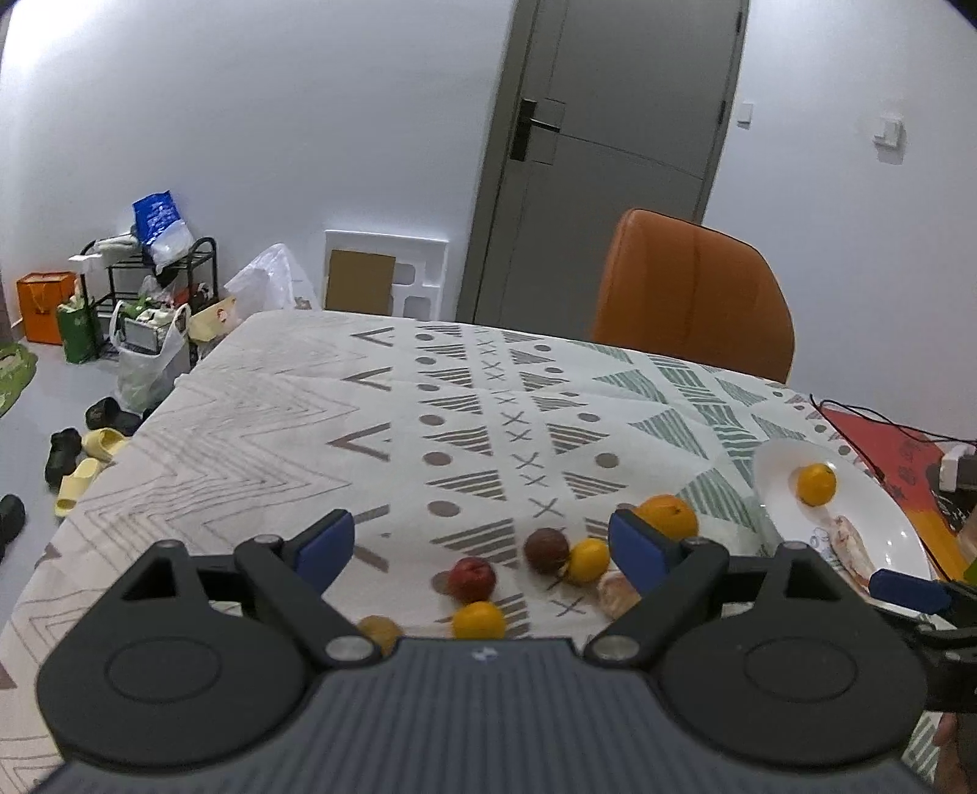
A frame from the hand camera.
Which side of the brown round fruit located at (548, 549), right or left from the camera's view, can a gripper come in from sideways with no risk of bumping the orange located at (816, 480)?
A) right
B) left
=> B) left
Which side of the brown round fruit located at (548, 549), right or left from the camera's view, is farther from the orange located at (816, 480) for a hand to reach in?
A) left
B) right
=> A) left
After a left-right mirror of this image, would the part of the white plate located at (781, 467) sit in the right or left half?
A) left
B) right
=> A) left
